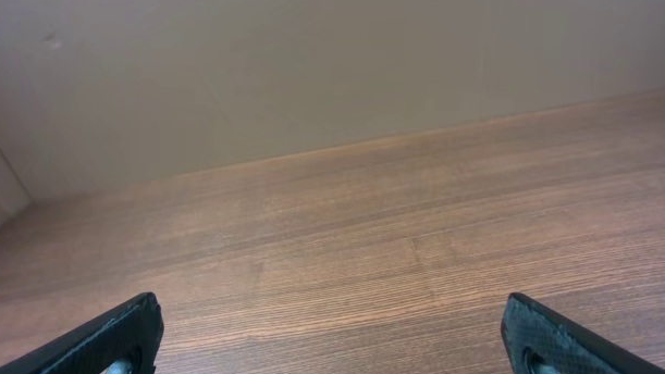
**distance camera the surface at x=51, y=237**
About 50.9cm from the camera.

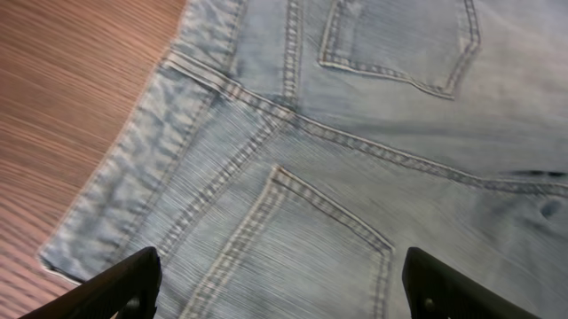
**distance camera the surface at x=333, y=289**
About 20.9cm from the camera.

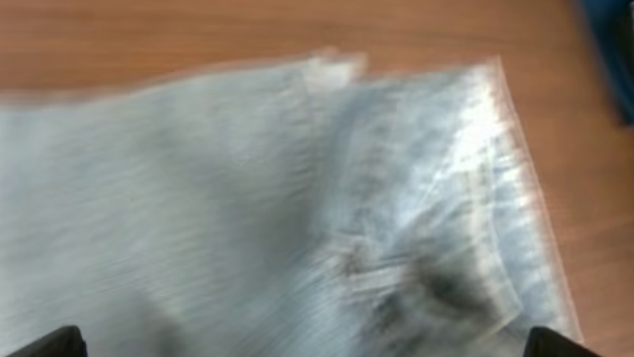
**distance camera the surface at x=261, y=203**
About 22.8cm from the camera.

